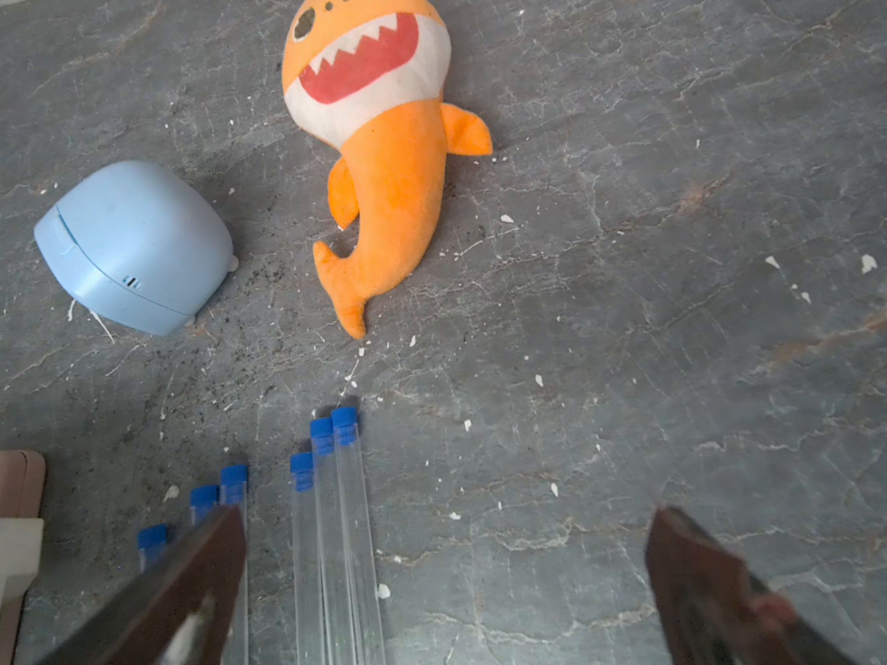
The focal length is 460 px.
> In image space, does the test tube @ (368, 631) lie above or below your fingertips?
below
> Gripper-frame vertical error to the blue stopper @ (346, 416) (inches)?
4.6 down
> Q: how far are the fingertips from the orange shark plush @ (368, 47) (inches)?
10.3
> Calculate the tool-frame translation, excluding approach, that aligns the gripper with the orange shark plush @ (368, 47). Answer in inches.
2.1 to the left, then 3.0 up
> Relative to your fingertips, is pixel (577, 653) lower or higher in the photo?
lower
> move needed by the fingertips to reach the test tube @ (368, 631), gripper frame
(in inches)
1.8 to the left, then 7.7 down, then 3.1 forward
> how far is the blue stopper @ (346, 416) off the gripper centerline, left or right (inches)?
2.6 to the left
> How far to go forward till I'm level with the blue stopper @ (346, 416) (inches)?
6.0
